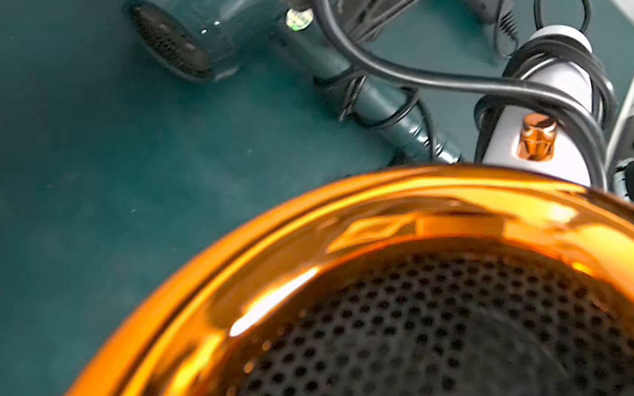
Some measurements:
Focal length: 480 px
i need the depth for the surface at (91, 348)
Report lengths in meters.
0.304 m

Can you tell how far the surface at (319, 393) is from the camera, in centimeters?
7.6 cm

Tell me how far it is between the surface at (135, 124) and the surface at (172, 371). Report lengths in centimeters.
27.8 cm

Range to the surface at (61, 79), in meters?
0.323 m

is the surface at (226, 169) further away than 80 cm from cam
No

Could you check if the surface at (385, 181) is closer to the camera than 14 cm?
Yes

